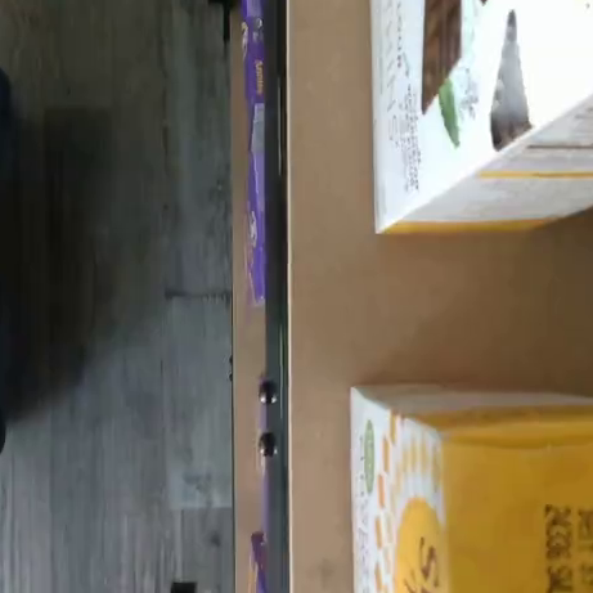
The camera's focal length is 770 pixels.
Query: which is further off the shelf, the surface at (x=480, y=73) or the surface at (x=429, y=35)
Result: surface at (x=480, y=73)
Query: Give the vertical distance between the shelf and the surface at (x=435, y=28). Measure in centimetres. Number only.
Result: 8.3
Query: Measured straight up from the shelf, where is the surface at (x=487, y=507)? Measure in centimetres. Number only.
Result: 13.4
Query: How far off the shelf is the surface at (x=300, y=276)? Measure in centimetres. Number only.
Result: 0.0
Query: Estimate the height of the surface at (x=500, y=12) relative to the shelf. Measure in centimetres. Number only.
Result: 12.3
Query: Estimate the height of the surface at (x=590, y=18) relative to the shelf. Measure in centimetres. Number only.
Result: 15.4
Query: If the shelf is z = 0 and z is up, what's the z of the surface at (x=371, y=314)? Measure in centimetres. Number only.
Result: 0.0
